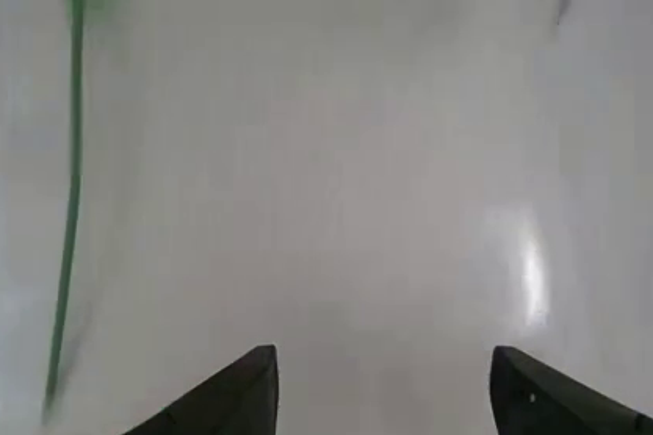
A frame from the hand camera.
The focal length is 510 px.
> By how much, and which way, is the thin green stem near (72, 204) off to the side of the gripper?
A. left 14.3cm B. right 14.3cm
A
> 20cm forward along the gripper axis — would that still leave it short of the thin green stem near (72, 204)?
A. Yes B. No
B
